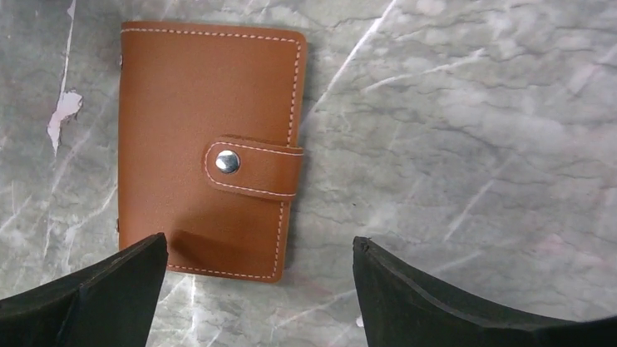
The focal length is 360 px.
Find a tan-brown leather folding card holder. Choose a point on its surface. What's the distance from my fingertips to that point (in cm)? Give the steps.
Where the fingertips would meet: at (257, 243), depth ≈ 14.9 cm
Tan-brown leather folding card holder: at (211, 81), depth ≈ 14.7 cm
Forward = object depth - fingertip depth = 14.7 - 14.9 = -0.2 cm
Right of the fingertips ≈ -1.8 cm
Down from the fingertips ≈ -6.6 cm
Straight-line distance = √(forward² + right² + down²) = √((-0.2)² + (-1.8)² + (-6.6)²) = 6.8 cm
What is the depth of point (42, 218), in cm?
19.1
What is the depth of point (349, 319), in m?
0.168
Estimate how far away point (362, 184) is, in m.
0.155
